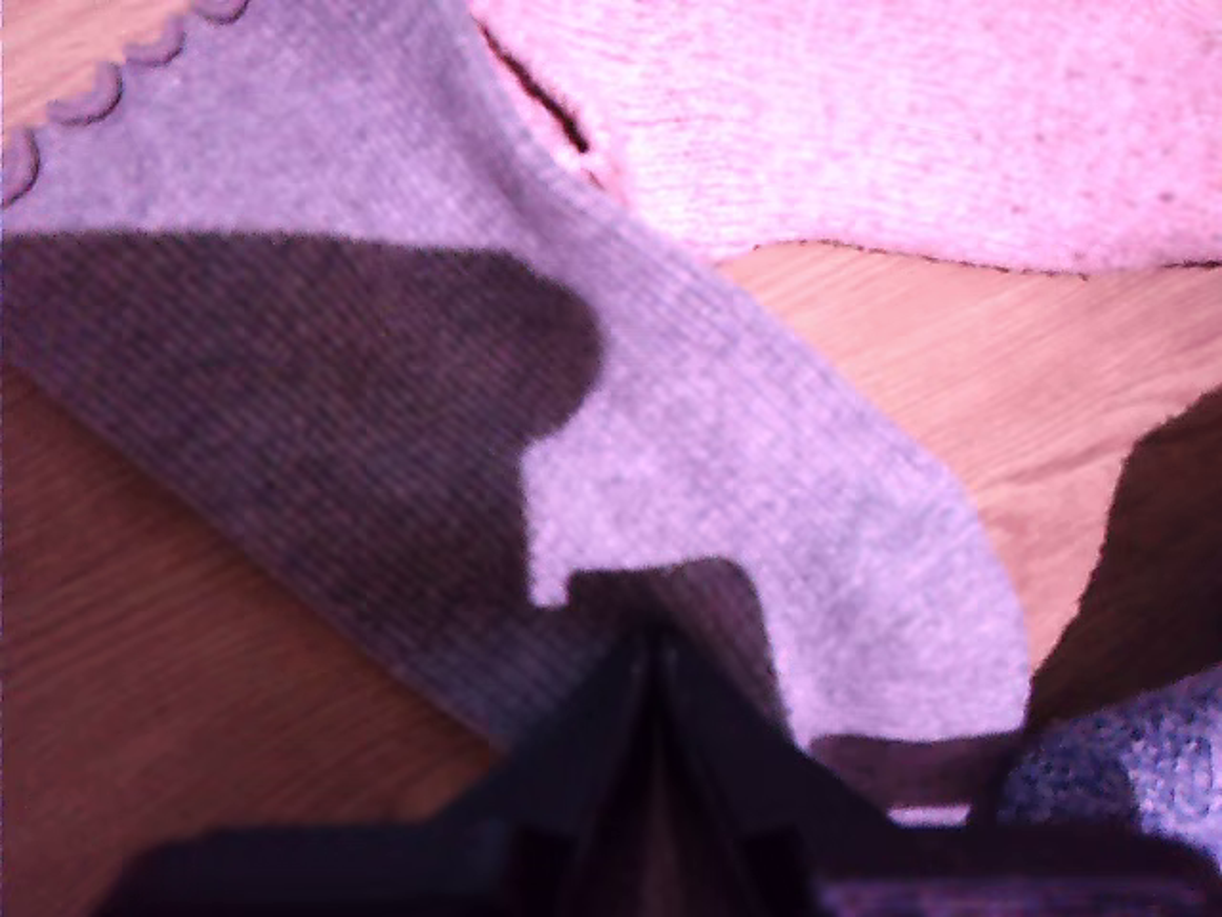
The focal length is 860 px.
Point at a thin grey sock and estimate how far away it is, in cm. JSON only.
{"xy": [764, 440], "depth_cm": 13.2}
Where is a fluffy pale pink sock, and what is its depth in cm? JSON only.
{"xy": [917, 115], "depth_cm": 15.1}
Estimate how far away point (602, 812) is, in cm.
8.6
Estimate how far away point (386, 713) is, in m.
0.13
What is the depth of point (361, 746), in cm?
12.5
